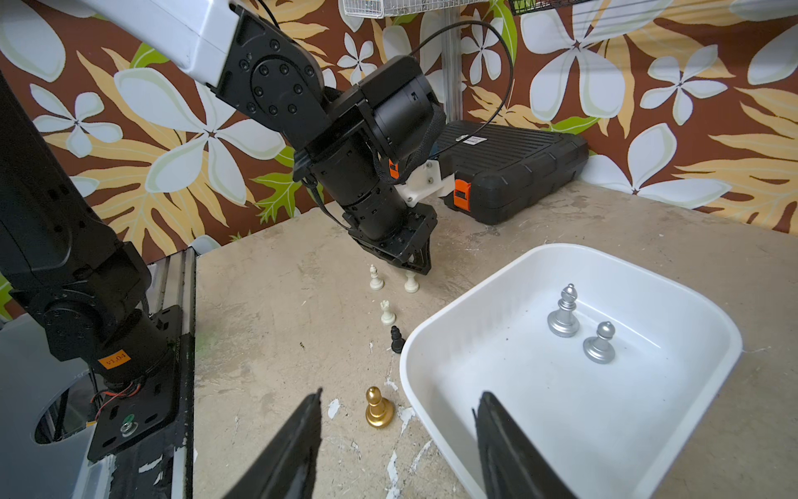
**Question:** What lateral correction lines the TCP up with the black case at column 508, row 170? A rough figure will do.
**Answer:** 18 cm to the right

**Question:** Where along the depth axis is the orange latch at column 461, row 186, counting from the camera? A rough figure will do.
**Answer:** 49 cm

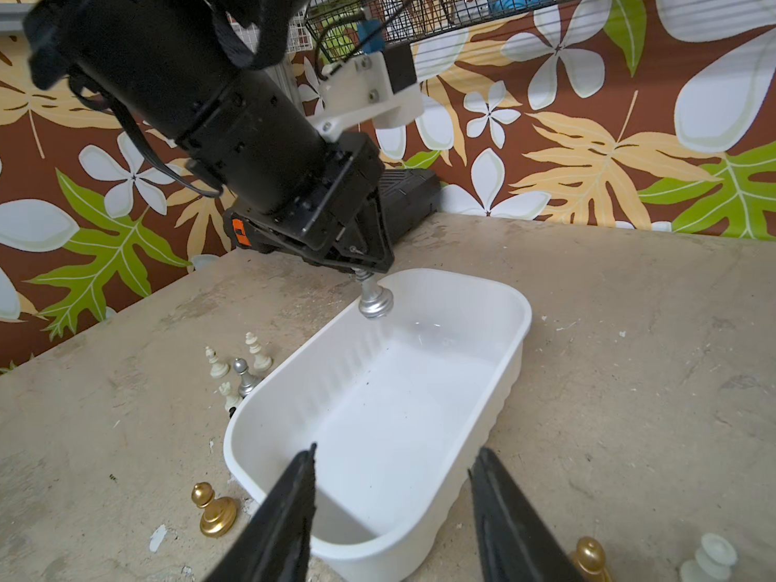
**Question:** What lateral correction lines the TCP up with the gold pawn at column 218, row 509? A rough figure will do.
**Answer:** 13 cm to the left

**Question:** Where along the depth axis is the gold pawn at column 218, row 509, counting from the camera? A rough figure will do.
**Answer:** 26 cm

